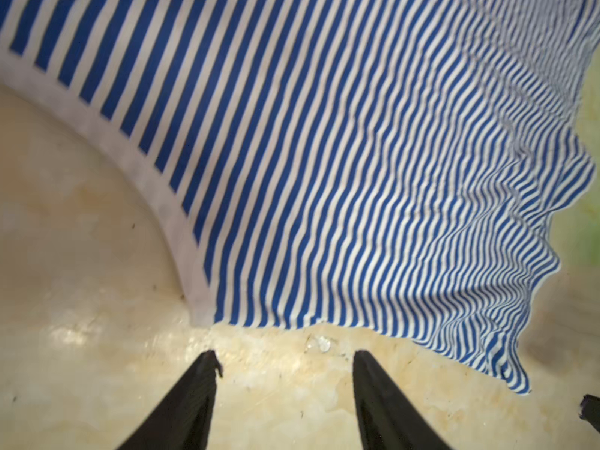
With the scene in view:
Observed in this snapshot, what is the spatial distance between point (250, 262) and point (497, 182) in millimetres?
257

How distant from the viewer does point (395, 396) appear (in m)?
0.07

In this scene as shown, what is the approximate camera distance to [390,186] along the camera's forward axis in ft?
0.65

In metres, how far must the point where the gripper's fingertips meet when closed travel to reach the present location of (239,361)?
0.08

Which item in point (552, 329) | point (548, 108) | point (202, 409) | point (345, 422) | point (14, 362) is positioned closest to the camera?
point (202, 409)

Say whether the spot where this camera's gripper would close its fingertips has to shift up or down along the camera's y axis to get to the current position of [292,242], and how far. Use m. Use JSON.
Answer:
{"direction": "up", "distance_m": 0.039}

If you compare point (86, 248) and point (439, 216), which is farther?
point (439, 216)

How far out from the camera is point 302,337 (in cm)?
17.6

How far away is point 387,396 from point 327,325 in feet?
0.38

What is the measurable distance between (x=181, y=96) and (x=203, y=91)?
0.01 meters

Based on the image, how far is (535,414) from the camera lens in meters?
0.33

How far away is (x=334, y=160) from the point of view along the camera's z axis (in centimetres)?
17.9

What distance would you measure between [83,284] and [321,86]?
17.4cm

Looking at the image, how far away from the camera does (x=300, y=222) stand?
169 millimetres

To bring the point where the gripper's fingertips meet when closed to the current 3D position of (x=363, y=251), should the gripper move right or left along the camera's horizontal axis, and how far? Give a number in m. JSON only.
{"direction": "right", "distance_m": 0.054}

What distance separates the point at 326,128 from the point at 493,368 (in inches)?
11.31

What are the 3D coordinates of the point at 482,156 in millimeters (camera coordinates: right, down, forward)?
(170, -60, 248)

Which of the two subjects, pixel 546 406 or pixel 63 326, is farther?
pixel 546 406

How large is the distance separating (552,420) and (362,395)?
438 mm

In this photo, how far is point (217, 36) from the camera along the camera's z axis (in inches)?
5.46

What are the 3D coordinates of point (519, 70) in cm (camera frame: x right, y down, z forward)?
(22.0, -14.6, 26.8)

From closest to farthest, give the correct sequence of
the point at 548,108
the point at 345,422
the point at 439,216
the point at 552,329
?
the point at 345,422 → the point at 439,216 → the point at 548,108 → the point at 552,329

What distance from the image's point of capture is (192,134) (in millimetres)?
136

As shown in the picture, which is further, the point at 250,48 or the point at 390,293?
the point at 390,293

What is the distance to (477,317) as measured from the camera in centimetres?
26.3

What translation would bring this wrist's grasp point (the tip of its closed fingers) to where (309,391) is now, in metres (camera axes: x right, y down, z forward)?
(0.013, 0.060, 0.087)

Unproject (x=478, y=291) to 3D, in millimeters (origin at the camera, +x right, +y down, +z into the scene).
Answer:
(170, 59, 256)
